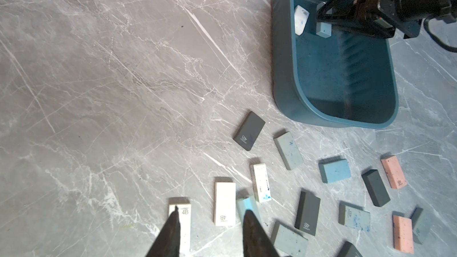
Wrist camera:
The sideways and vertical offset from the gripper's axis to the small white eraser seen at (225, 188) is 1.5 cm right and 9.1 cm down.
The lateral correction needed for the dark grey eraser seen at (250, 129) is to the right.
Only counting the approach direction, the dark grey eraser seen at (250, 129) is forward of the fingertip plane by 15.4 cm.
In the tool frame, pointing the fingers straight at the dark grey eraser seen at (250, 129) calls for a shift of 4.9 cm right and 4.5 cm down.
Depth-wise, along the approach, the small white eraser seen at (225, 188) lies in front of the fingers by 10.3 cm.
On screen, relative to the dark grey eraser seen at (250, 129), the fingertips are lower.
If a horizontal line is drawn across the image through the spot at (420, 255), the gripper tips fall above it.
